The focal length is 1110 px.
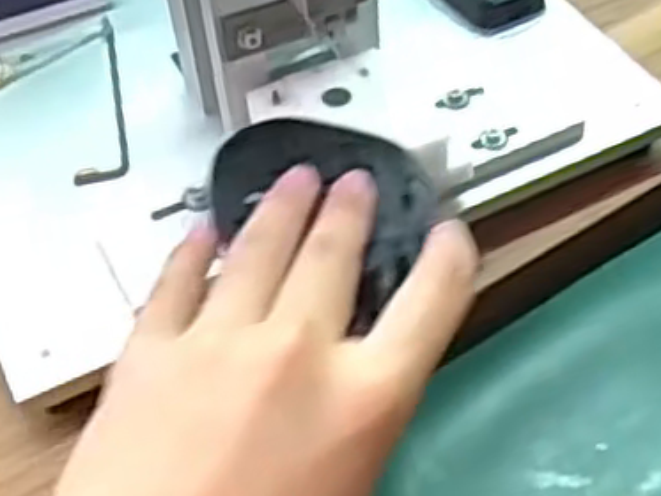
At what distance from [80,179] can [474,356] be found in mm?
180

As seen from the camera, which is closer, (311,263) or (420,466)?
(311,263)

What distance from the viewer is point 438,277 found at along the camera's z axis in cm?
30.6

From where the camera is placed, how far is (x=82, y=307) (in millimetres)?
431

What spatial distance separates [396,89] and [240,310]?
8.15 inches

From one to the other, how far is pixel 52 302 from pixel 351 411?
19.0 cm

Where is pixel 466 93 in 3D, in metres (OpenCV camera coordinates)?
(0.060, -0.068, 0.482)

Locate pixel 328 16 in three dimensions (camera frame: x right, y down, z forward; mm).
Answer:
(-1, -84, 404)

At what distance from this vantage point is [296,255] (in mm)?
325

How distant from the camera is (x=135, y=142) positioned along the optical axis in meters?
0.489

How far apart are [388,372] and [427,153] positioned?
16.0cm

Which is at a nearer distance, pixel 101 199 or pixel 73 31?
pixel 101 199

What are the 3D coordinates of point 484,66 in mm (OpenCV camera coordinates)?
(70, -83, 501)

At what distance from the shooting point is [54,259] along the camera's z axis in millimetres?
448

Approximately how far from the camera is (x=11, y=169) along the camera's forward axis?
19.00 inches

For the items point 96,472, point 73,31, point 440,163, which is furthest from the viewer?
point 73,31

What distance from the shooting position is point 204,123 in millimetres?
491

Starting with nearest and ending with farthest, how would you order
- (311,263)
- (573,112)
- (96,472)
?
(96,472) < (311,263) < (573,112)

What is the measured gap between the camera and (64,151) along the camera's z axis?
48.7cm

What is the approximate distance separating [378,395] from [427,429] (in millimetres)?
165

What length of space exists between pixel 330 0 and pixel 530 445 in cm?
18.6

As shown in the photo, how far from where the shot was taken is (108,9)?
549 millimetres

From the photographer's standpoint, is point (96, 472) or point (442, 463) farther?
point (442, 463)
